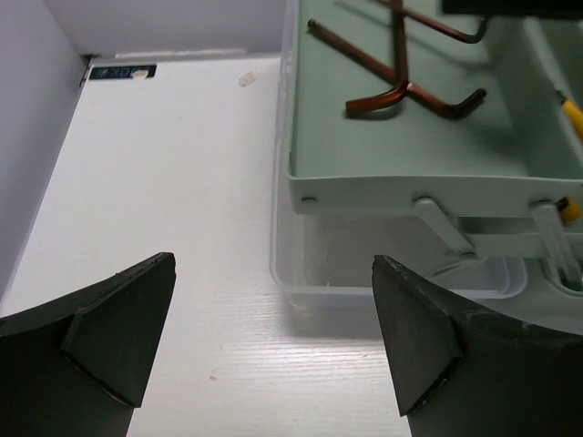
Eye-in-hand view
> From this vantage point, how far off is the point at 97,333? Report lengths in inches. No need to be exact.
Approximately 4in
> Is the gap between the camera and the point at 203,192 smaller than 40in?
Yes
> i need the depth for the point at 338,267
Report lengths in inches. No need to be exact.
Approximately 16in
> Please tell me the depth of the point at 65,404 as seen from the camera. Report lengths in inches. No need to be exact.
Approximately 3in
> The point at 536,33 — depth? Report lengths in inches. No need to be exact.
Approximately 10in
> how far away is the point at 338,267 from the point at 232,334
Report lengths in inches. No need to be exact.
Approximately 6in
> Measure how far the point at 65,404 and the point at 405,226 are from each other. Report lengths in inches. No need to be exact.
Approximately 16in
> distance from camera to the point at 232,334? Report lengths in inches. No need to be exact.
Approximately 15in
